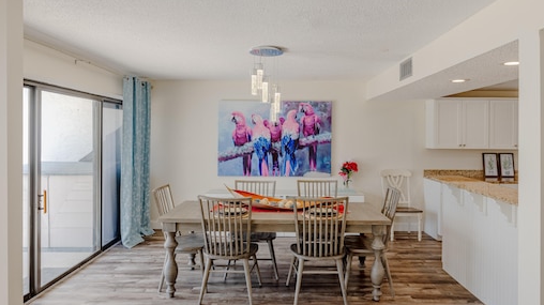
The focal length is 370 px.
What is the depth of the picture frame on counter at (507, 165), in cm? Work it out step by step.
Edge pixels: (506, 152), (507, 178)
Real size ≈ 39.0 cm
Apparent size = √((507 - 506)² + (178 - 152)²) = 26 px
Distance from the camera = focal length · real size / apparent size = 370 · 39.0 / 26 = 555.0 cm
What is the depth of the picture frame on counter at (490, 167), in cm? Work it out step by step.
Edge pixels: (489, 152), (491, 179)
Real size ≈ 39.9 cm
Apparent size = √((491 - 489)² + (179 - 152)²) = 27 px
Distance from the camera = focal length · real size / apparent size = 370 · 39.9 / 27 = 546.8 cm
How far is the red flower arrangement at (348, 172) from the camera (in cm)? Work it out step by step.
Edge pixels: (357, 163), (343, 184)
Real size ≈ 38.6 cm
Apparent size = √((357 - 343)² + (184 - 163)²) = 25 px
Distance from the camera = focal length · real size / apparent size = 370 · 38.6 / 25 = 571.3 cm
